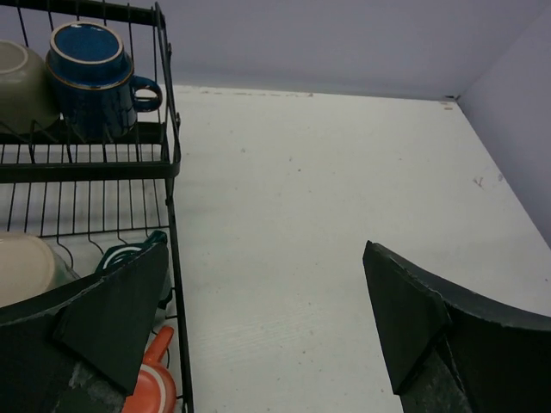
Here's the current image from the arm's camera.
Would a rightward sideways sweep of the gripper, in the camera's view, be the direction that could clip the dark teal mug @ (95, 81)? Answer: no
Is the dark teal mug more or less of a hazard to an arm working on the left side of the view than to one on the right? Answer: more
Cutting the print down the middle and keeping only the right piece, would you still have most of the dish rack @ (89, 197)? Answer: no
